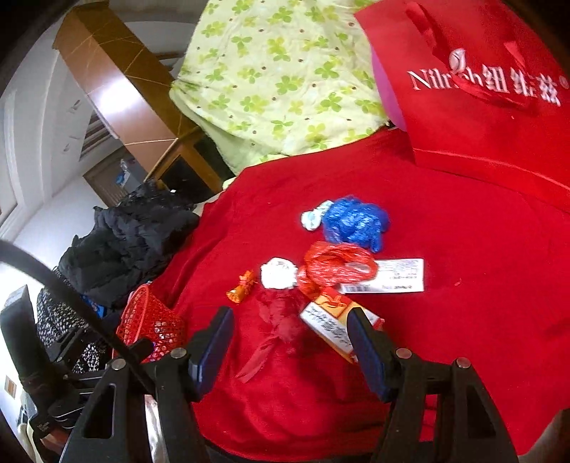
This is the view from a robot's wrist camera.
1. Say how far the point at 331,321 is from the point at 281,321.
Straight line: 0.08 m.
2. How far apart, point to point, are the surface at 304,126 and the basket at 150,321?
It comes to 0.88 m.
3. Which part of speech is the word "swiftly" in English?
An adverb
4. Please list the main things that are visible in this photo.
A crumpled blue item, several crumpled red items, a small white item, a small orange item, boxes, a perforated basket, a large bag with lettering, dark fabric, a floral cloth and wooden furniture are visible.
5. Which is further off, the surface at 430,184 or the point at 281,321?
The surface at 430,184.
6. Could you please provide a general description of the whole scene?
The scene shows an indoor room in which a variety of small items, some of them crumpled, are scattered over a broad red cloth. A floral cloth and a large red bag with white lettering are behind them, while dark fabric and a basket are on the left. Black gripper parts extend into view from the bottom edge.
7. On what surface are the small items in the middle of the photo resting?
A red cloth surface
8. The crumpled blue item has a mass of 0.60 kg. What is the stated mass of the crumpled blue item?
0.60 kg
